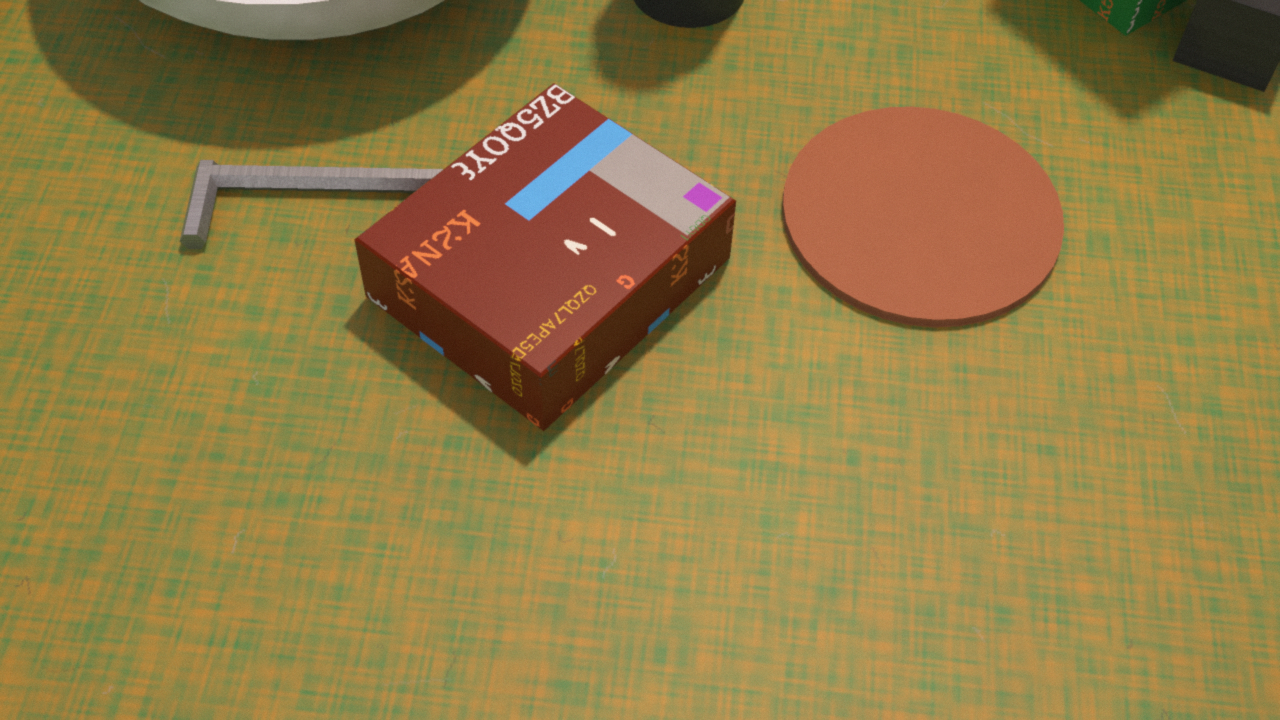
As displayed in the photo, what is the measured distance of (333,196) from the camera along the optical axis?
1.640ft

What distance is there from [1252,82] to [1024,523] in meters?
0.203

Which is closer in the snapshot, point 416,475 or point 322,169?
point 416,475

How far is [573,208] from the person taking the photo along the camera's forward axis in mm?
461

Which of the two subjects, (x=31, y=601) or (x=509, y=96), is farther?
(x=509, y=96)

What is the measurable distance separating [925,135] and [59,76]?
0.295 meters

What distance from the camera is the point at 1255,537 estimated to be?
1.426ft

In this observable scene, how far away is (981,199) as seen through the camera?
500 mm

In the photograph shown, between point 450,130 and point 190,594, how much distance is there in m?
0.182

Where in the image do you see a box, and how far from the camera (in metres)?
(546, 252), 0.451 metres

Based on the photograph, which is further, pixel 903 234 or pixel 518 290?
pixel 903 234

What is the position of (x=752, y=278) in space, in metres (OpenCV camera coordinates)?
(0.035, -0.026, 0.484)

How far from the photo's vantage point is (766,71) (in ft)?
1.763

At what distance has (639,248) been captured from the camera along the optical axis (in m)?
0.453

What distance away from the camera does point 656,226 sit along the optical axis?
0.458m

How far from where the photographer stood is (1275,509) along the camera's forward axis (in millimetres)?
440

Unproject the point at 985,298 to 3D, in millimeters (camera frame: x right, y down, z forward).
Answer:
(106, -19, 477)

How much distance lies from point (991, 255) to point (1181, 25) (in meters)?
0.140
